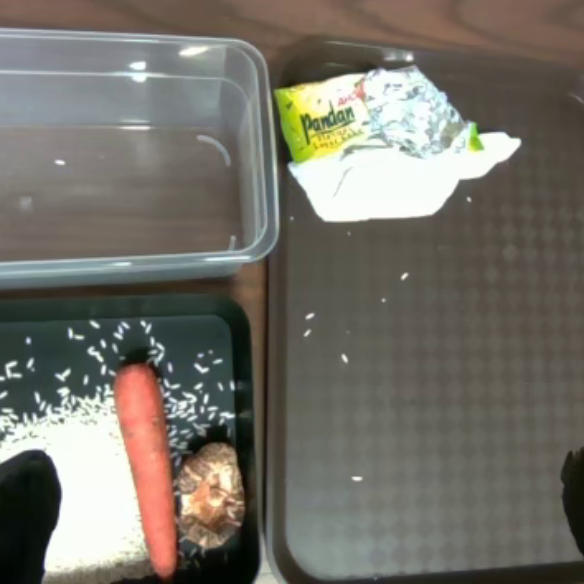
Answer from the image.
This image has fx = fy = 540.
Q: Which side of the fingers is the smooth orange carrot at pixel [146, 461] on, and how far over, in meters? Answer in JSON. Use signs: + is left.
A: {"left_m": 0.102}
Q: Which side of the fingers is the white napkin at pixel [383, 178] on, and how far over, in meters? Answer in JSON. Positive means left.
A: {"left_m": -0.052}
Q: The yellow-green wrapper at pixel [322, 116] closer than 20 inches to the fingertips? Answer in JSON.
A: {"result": true}
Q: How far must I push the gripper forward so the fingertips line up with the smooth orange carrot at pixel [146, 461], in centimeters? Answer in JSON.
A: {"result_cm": 17.7}
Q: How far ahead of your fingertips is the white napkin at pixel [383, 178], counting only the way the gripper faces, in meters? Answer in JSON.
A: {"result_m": 0.320}
